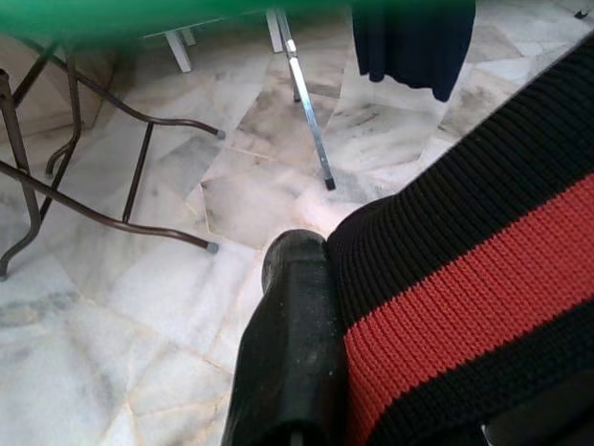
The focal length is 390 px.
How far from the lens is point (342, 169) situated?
1.05 meters

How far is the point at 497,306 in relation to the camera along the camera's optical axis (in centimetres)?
5.4

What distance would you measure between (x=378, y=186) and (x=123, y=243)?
0.69 m

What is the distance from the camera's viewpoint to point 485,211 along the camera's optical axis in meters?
0.06

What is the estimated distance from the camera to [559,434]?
0.421 feet

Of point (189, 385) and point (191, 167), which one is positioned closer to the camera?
point (189, 385)

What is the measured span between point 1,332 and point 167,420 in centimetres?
50.9

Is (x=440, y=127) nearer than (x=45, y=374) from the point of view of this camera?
No

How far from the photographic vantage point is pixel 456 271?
0.06 metres

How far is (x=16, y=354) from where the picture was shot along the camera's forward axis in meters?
0.90

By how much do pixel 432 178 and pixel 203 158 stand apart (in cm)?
117.0

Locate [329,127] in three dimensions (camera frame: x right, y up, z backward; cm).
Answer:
(9.9, 28.9, -116.6)

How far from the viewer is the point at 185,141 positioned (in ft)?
4.10

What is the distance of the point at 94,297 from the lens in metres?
0.95

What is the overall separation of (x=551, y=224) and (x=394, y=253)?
0.93 inches

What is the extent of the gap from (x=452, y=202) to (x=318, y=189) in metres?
0.96

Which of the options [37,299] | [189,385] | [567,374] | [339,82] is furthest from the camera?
[339,82]

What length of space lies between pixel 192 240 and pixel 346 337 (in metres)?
0.89

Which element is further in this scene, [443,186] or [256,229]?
[256,229]

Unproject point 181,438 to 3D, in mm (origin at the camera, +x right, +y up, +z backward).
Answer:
(-223, -416, -744)

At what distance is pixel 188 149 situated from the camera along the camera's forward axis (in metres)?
1.22

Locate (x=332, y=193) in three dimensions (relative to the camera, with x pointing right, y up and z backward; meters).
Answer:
(0.092, 0.076, -0.999)

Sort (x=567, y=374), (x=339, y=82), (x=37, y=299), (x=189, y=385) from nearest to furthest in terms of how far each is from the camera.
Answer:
(x=567, y=374)
(x=189, y=385)
(x=37, y=299)
(x=339, y=82)
